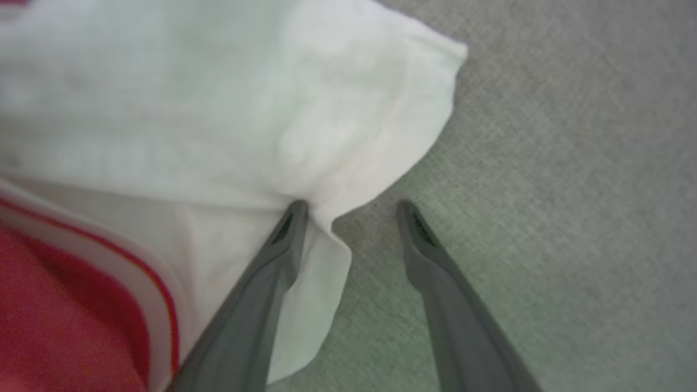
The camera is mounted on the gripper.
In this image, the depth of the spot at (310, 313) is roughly 95 mm.
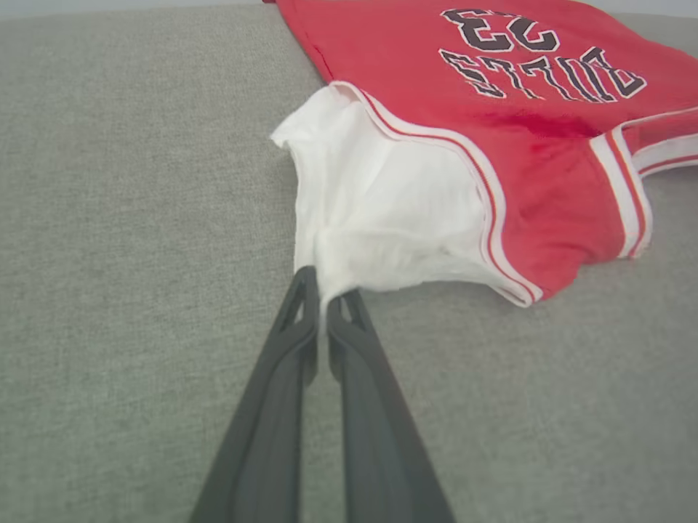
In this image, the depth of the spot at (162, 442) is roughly 132 mm.
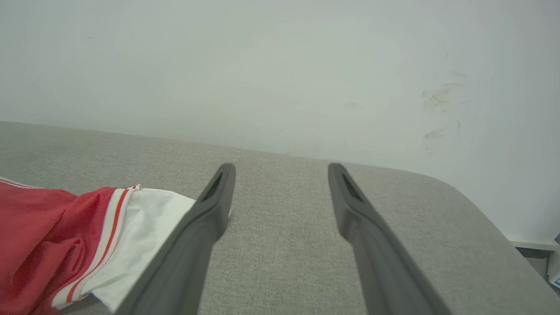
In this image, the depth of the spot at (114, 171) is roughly 328 mm.
